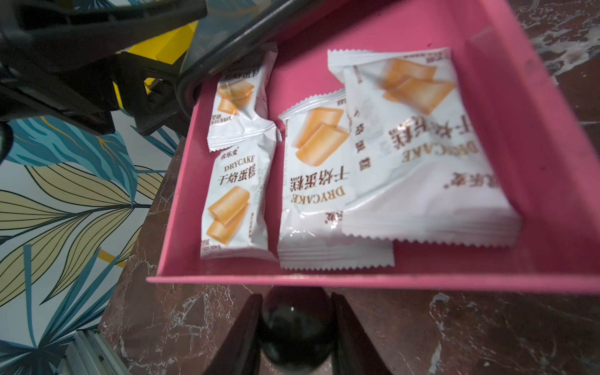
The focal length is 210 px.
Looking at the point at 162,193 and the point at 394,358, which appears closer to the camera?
the point at 394,358

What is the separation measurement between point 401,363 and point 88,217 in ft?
2.055

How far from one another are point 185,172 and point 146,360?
350 mm

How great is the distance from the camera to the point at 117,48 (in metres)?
0.105

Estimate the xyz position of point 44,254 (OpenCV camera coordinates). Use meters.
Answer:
(-0.497, 0.129, 0.418)

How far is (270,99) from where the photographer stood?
158 millimetres

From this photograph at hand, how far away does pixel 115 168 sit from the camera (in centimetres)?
50.5

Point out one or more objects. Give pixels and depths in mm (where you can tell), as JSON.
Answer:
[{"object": "knob", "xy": [295, 334]}, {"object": "cookies", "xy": [312, 181], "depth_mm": 108}, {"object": "pink drawer", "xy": [536, 162], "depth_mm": 63}]

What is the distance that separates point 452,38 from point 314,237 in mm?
105

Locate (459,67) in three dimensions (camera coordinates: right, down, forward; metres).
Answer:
(0.072, -0.047, 0.091)

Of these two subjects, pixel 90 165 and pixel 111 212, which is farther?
pixel 111 212

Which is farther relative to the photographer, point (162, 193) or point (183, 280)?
point (162, 193)

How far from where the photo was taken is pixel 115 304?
0.422m

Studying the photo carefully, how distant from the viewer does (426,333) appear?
0.170 metres

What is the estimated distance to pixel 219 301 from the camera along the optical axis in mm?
290

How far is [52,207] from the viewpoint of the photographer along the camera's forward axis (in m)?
0.423

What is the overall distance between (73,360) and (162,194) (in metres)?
0.345

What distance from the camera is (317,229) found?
9.6 cm
